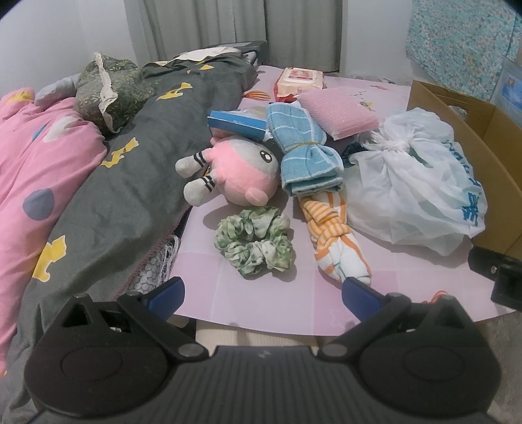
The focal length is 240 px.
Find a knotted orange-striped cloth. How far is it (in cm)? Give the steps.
Pixel: (336, 241)
Opposite edges: (314, 248), (353, 234)
Size in pixels = √((353 − 314)² + (248 − 234)²) = 41 px
Actual size ≈ 4.4 cm
Depth = focal length × actual size / size in pixels = 240 × 4.4 / 41 = 25.8 cm
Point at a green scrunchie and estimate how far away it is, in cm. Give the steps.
Pixel: (253, 240)
Opposite edges: (215, 247), (288, 236)
Size in pixels = √((288 − 215)² + (247 − 236)²) = 74 px
Actual size ≈ 7.8 cm
Depth = focal length × actual size / size in pixels = 240 × 7.8 / 74 = 25.3 cm
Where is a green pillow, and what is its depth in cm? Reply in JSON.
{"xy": [108, 87], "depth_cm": 37.9}
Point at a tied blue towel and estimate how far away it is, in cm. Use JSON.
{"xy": [306, 156], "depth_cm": 26.4}
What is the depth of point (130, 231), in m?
0.23
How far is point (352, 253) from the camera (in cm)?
22.4
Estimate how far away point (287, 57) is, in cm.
199.9
